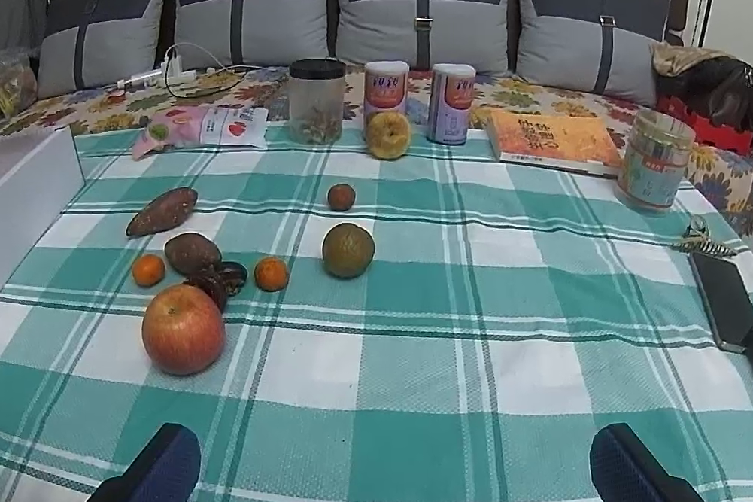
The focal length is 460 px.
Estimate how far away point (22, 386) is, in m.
0.30
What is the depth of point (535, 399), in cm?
33.5
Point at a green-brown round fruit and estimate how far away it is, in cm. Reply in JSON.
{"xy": [349, 246], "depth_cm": 41.1}
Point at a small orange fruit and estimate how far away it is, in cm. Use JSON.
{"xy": [149, 266], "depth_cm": 40.2}
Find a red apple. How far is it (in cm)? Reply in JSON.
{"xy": [182, 320], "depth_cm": 31.2}
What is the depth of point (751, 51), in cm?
153.2
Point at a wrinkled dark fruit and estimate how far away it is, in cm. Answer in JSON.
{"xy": [169, 208], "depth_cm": 47.3}
